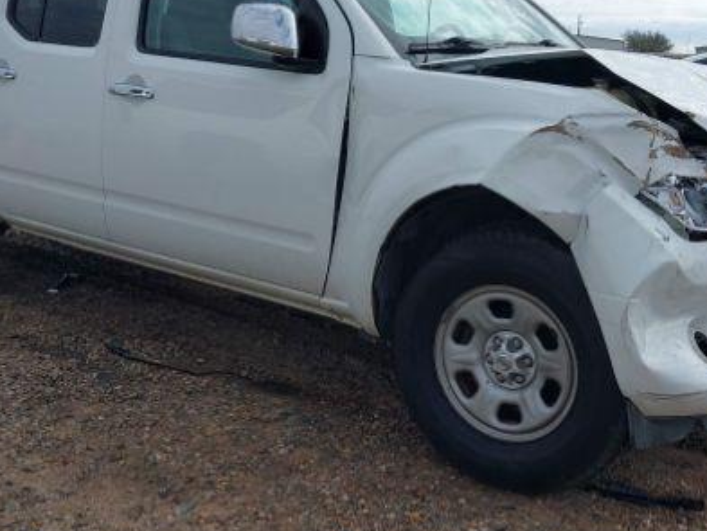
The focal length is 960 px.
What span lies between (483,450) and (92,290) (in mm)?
3095

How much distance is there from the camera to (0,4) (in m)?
4.82

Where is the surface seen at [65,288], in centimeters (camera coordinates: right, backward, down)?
(-168, -564, 13)

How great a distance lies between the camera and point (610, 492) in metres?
3.30

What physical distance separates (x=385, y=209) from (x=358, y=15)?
0.76m

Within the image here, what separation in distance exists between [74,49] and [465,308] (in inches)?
91.5

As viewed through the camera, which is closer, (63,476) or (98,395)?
(63,476)

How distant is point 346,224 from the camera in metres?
3.51

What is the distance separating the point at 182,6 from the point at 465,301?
6.11 feet

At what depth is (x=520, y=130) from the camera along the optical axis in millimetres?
3025

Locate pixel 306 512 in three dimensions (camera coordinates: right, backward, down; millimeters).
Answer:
(-152, -3166, 802)

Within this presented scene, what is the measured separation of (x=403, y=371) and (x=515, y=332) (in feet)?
1.50

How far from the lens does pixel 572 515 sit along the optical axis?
10.4 feet

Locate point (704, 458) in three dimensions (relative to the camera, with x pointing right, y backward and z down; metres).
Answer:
(1.31, -3.61, 0.72)

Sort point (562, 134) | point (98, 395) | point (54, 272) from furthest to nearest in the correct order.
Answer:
point (54, 272), point (98, 395), point (562, 134)

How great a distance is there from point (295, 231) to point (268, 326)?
56.5 inches

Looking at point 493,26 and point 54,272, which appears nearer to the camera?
point 493,26

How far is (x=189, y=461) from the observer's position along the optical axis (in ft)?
11.5

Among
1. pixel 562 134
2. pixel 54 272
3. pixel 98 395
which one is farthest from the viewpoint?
pixel 54 272

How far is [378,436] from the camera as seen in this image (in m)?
3.73

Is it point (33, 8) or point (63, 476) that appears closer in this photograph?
point (63, 476)

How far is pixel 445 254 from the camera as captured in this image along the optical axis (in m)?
3.25

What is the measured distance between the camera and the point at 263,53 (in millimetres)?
3638
